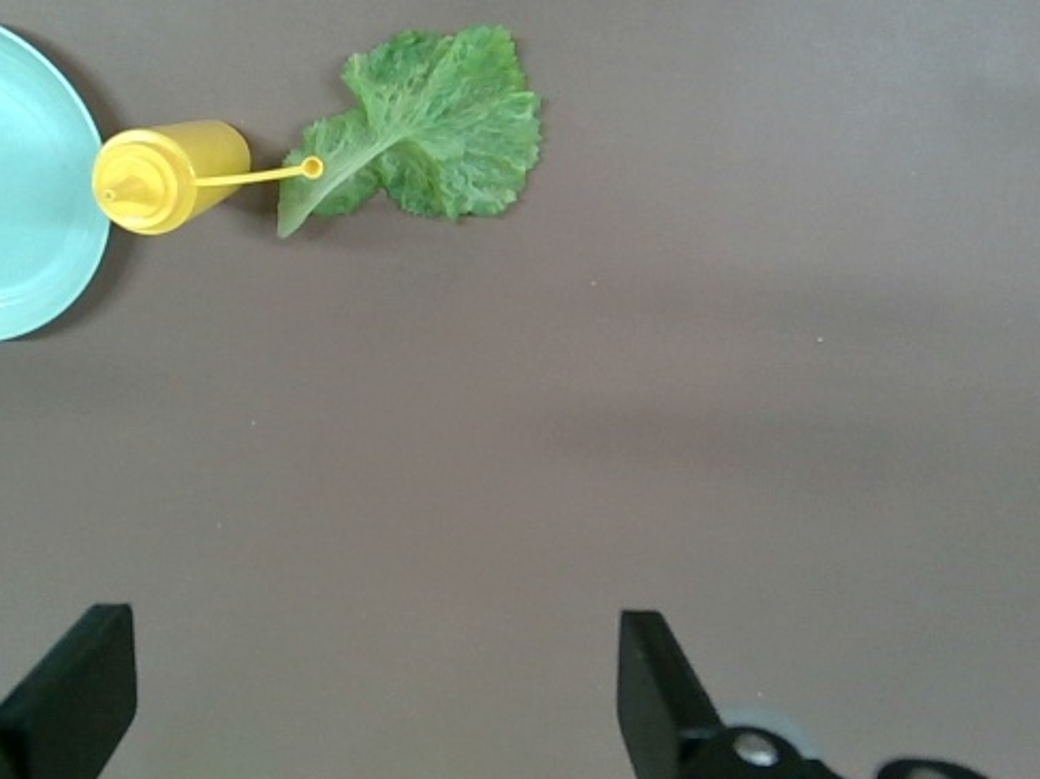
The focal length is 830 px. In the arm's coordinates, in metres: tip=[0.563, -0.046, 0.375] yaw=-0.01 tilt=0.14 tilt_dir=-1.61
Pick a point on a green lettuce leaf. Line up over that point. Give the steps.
Green lettuce leaf: at (440, 133)
Spot straight below the gripper: (417, 271)
Error right in the picture ~ 0.016 m
Error up in the picture ~ 0.087 m
Picture right, in the arm's axes = (cos(yaw), sin(yaw)) = (cos(-0.01), sin(-0.01)) = (1.000, -0.010)
Picture up, in the arm's axes = (-sin(yaw), cos(yaw)) = (0.010, 1.000)
Move = error right * picture right + error up * picture up = 0.016 * (1.000, -0.010) + 0.087 * (0.010, 1.000) = (0.017, 0.087) m
Goal = tip + move = (0.563, -0.046) + (0.017, 0.087) = (0.580, 0.041) m
Length of the move = sqrt(0.017**2 + 0.087**2) = 0.089 m
Lined up to begin with (within 0.02 m)? 0.089 >= 0.02, so no
